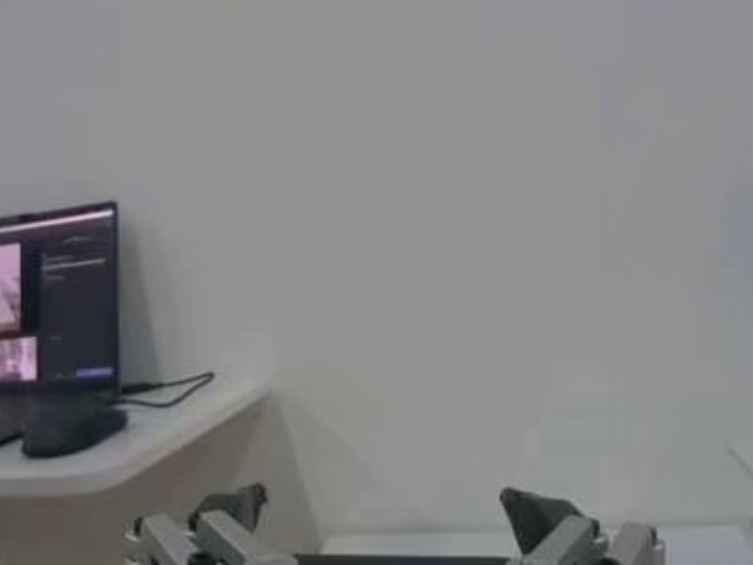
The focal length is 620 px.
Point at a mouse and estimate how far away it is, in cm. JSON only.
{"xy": [71, 423], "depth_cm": 54.9}
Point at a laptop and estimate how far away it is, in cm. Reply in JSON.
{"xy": [10, 309], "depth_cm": 83.0}
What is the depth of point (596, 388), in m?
0.712
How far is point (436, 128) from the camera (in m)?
0.726
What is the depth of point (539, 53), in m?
0.690
